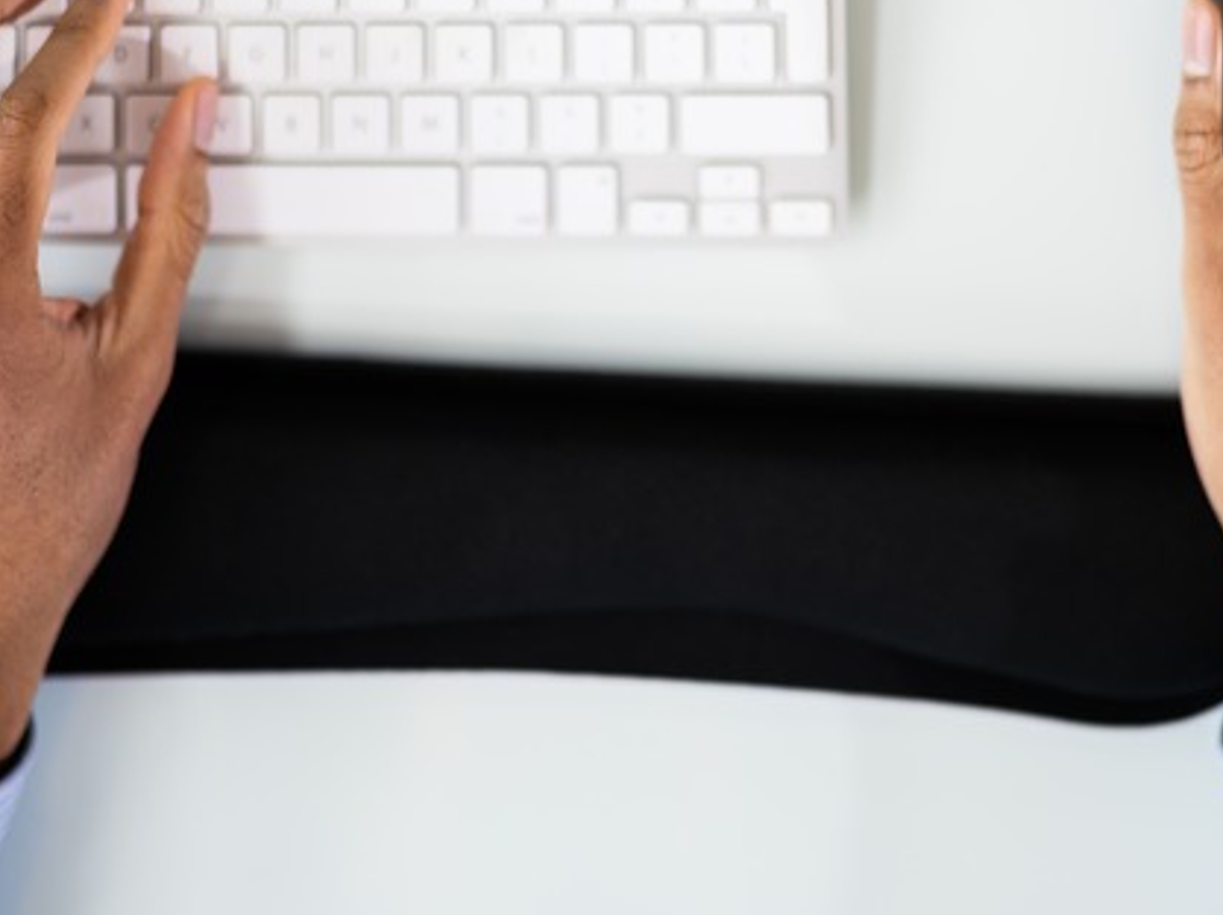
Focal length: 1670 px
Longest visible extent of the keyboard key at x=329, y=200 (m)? Around 0.093 metres
